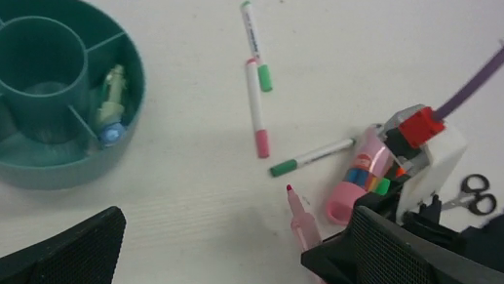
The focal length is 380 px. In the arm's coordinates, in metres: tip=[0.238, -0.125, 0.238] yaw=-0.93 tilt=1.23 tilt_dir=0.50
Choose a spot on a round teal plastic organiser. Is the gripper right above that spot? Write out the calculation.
Round teal plastic organiser: pixel (33, 171)
Spot straight below the gripper: (145, 278)
Error right in the image ≈ -0.096 m
Error up in the image ≈ 0.063 m
Image right, in the arm's axes = (cos(yaw), sin(yaw)) = (cos(-0.93), sin(-0.93)) = (0.598, -0.802)
Image up, in the arm's axes = (-sin(yaw), cos(yaw)) = (0.802, 0.598)
Move = error right · image right + error up · image up = -0.096 · (0.598, -0.802) + 0.063 · (0.802, 0.598) = (-0.007, 0.115) m
New position = tip + move = (0.238, -0.125) + (-0.007, 0.115) = (0.231, -0.010) m
Distance to move = √((-0.007)² + 0.115²) = 0.115 m
Lined up (within 0.02 m)? 0.115 ≥ 0.02, so no
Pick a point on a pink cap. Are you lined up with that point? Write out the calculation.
Pink cap: pixel (262, 143)
Spot straight below the gripper: (145, 278)
Error right in the image ≈ 0.112 m
Error up in the image ≈ 0.146 m
Image right, in the arm's axes = (cos(yaw), sin(yaw)) = (cos(-0.93), sin(-0.93)) = (0.598, -0.802)
Image up, in the arm's axes = (-sin(yaw), cos(yaw)) = (0.802, 0.598)
Move = error right · image right + error up · image up = 0.112 · (0.598, -0.802) + 0.146 · (0.802, 0.598) = (0.184, -0.003) m
New position = tip + move = (0.238, -0.125) + (0.184, -0.003) = (0.422, -0.128) m
Distance to move = √(0.184² + (-0.003)²) = 0.184 m
Lined up (within 0.02 m)? 0.184 ≥ 0.02, so no
